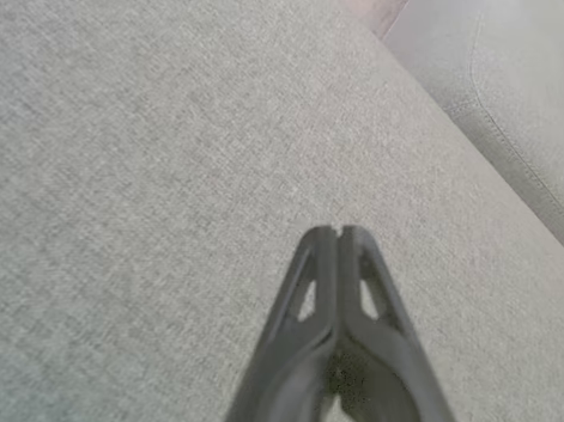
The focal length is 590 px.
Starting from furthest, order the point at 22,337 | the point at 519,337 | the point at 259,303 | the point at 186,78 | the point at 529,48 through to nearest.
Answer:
the point at 529,48 → the point at 519,337 → the point at 186,78 → the point at 259,303 → the point at 22,337

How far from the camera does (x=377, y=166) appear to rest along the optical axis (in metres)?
0.261

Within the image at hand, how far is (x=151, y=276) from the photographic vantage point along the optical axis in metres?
0.156

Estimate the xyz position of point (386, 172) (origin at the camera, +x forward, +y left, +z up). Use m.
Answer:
(0.263, -0.048, 0.017)

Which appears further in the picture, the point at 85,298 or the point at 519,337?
the point at 519,337

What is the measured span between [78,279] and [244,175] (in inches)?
2.79

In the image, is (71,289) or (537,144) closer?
(71,289)

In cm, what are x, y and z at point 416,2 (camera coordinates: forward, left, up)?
(114.9, -27.0, 42.0)

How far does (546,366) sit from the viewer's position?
0.893ft

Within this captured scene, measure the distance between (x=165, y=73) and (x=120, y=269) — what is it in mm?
77

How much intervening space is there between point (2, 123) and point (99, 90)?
3.3 cm

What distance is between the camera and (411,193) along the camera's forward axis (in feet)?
0.884

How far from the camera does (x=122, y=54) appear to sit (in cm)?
19.0

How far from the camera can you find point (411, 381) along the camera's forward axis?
6.9cm

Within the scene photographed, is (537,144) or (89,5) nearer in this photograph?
(89,5)

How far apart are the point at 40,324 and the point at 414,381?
93mm

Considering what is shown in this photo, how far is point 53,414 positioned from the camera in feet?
0.415

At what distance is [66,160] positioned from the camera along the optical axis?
157 mm

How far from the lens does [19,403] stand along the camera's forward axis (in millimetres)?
124

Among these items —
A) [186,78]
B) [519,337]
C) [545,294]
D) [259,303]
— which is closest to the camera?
[259,303]

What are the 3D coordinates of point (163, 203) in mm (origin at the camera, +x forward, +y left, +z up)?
(170, 33, 2)

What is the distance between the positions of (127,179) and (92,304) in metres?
0.039

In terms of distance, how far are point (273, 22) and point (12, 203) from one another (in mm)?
165
